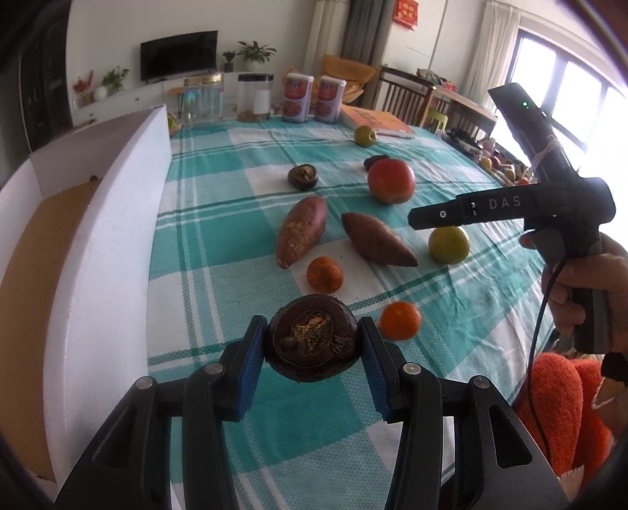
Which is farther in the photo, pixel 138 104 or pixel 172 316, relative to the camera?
pixel 138 104

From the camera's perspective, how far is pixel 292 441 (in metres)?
0.129

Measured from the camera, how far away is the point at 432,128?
6.232 ft

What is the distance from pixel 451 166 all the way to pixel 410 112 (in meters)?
1.763

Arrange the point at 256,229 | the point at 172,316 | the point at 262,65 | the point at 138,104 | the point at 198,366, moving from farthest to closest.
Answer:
the point at 262,65 → the point at 138,104 → the point at 256,229 → the point at 172,316 → the point at 198,366

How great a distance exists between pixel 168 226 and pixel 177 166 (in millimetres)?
148

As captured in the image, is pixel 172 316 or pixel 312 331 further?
pixel 172 316

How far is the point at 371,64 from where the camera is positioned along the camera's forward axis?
1.822 meters

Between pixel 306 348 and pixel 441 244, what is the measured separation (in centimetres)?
21.8

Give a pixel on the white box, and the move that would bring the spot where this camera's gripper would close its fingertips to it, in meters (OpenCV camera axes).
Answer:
[110,235], offset (-0.130, -0.050, -0.013)

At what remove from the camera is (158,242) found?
0.219 metres

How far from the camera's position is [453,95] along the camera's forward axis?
4.892 feet

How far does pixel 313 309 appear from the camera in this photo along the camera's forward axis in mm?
109

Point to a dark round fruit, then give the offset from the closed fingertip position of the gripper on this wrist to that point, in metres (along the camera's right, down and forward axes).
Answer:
[312,343], offset (0.001, 0.001, -0.031)

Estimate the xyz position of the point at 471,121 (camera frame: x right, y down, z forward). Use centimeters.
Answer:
(209.5, -180.0, 225.1)

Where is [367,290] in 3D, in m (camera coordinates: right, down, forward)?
(0.053, 0.028, 0.222)

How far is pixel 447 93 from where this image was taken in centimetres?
146.0

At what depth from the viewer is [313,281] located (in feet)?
0.652

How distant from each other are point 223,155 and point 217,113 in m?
0.170
